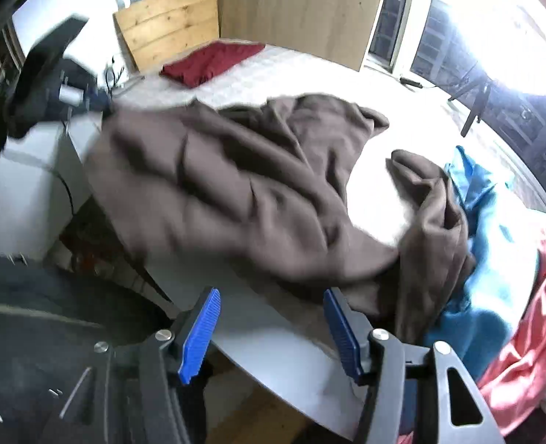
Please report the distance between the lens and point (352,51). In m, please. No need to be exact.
Its depth is about 0.45 metres.
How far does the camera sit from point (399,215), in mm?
It's roughly 292 millimetres from the lens.
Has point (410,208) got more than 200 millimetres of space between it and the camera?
Yes
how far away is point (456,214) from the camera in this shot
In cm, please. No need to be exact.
Maybe 21 centimetres.
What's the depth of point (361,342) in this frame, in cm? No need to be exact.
It's roughly 7 centimetres from the lens.
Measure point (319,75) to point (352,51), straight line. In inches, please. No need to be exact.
Somewhere around 5 inches.
